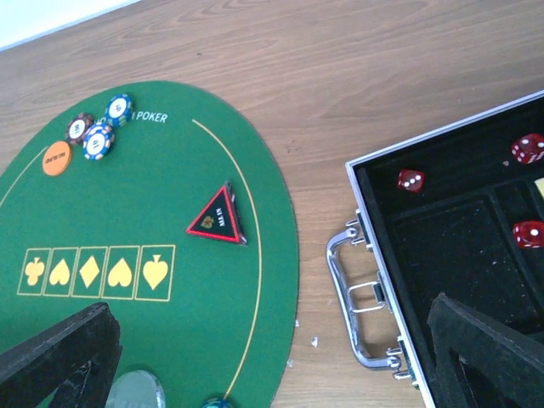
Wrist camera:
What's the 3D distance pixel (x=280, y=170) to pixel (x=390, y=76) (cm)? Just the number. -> 13.5
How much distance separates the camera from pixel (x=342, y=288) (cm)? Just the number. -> 26.6
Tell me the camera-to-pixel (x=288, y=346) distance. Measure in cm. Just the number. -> 27.5
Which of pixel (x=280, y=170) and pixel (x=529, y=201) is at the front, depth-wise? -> pixel (x=529, y=201)
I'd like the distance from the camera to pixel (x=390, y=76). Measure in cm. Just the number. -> 30.8
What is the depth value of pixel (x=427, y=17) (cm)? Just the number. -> 31.1
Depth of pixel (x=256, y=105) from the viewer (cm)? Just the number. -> 35.3
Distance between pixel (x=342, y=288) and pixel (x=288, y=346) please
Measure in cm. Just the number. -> 6.7
